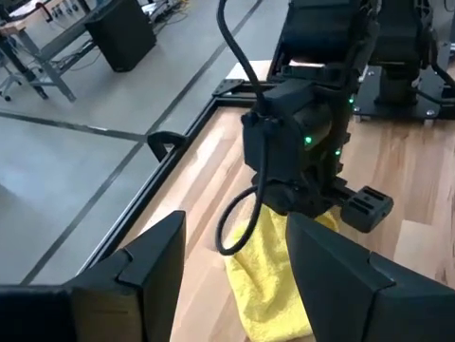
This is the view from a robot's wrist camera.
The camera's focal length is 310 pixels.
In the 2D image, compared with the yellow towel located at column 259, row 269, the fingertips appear higher.
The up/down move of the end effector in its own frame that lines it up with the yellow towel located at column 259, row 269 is 21 cm down.
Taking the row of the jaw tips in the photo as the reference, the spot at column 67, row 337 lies below it.
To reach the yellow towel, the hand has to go right.
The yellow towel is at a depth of 41 cm.
